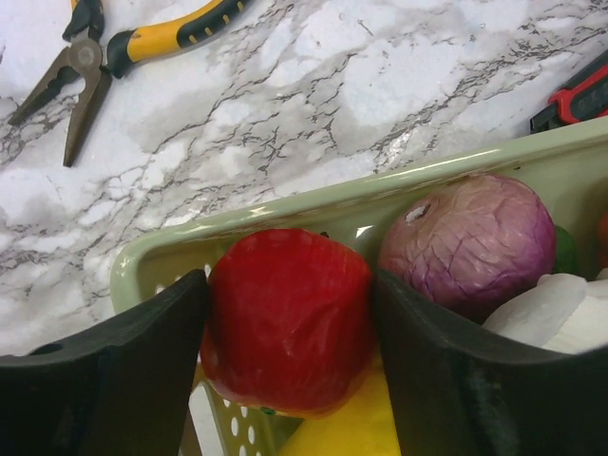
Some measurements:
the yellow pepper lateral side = right
